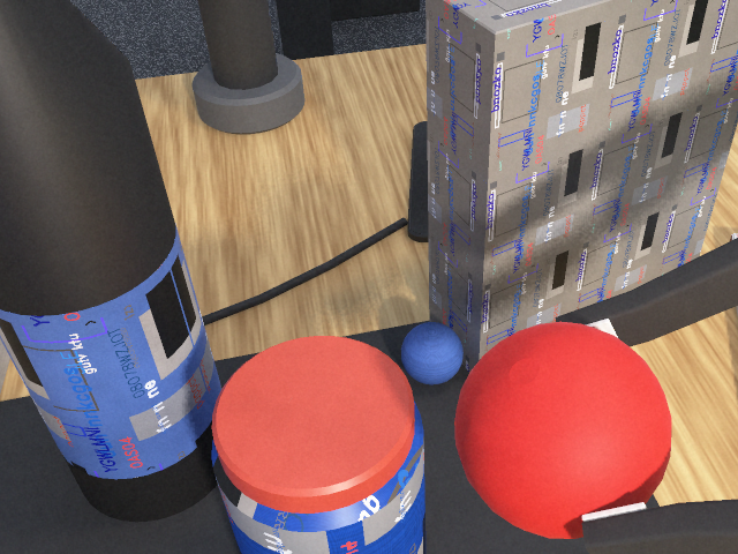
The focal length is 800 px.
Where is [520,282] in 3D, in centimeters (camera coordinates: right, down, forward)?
(8.6, 0.3, 44.8)

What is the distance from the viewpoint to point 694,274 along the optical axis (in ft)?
0.867

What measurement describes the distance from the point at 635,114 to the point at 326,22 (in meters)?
1.793

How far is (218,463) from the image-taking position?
0.322 meters

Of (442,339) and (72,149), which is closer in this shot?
(72,149)

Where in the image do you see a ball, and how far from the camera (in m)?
(431,353), 0.465 m

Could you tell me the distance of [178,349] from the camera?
1.235 feet

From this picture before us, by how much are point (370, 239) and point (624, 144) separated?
0.720ft

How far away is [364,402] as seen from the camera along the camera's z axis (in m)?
0.318

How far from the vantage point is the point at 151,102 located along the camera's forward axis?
0.769m

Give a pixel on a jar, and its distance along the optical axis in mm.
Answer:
[321,451], 301 mm

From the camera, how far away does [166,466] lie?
40.9 centimetres

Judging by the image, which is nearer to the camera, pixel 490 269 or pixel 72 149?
pixel 72 149

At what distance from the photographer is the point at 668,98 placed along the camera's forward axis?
41.6 centimetres

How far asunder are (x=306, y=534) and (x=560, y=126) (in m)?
0.225

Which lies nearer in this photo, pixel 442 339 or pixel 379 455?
pixel 379 455

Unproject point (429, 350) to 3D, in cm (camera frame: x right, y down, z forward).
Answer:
(3.5, 4.3, 46.5)

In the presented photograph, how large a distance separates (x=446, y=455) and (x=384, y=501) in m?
0.151

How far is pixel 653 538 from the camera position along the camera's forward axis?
0.701ft
